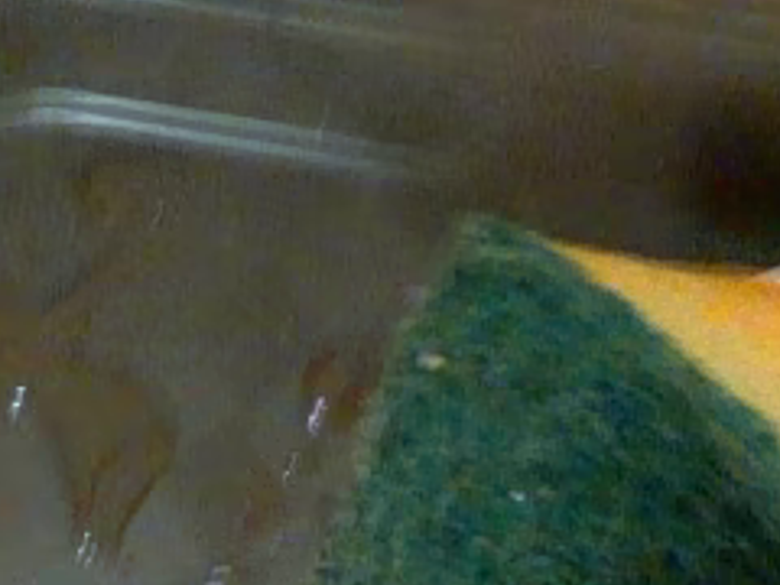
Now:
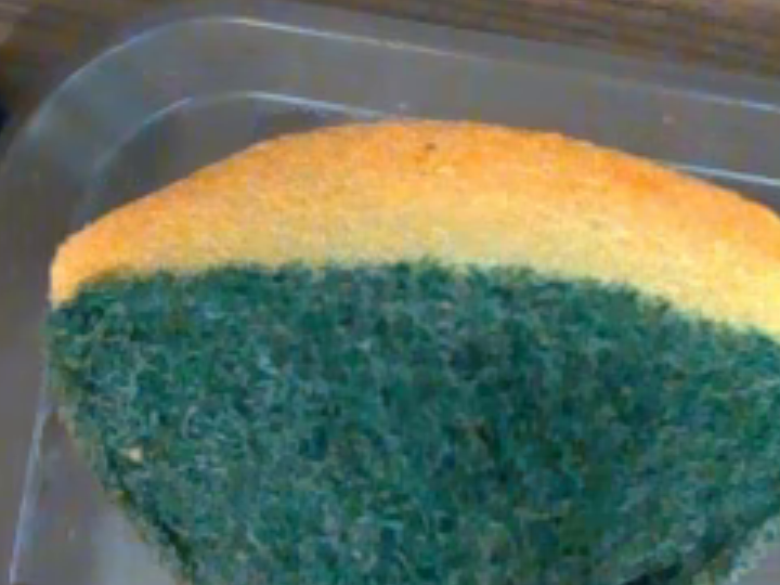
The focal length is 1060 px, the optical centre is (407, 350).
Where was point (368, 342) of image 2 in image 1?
moved
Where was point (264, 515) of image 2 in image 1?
moved
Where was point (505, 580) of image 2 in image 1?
moved
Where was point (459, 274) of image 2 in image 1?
moved
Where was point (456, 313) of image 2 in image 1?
moved
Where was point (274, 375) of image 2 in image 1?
moved
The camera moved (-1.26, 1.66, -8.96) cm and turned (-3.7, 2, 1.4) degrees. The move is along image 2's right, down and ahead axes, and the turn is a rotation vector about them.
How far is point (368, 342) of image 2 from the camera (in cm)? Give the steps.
Match in image 1: it moved, so can't triangulate
Depth by eye ≈ 6.5 cm
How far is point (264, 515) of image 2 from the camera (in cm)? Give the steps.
Match in image 1: it moved, so can't triangulate
Depth by eye ≈ 7.1 cm
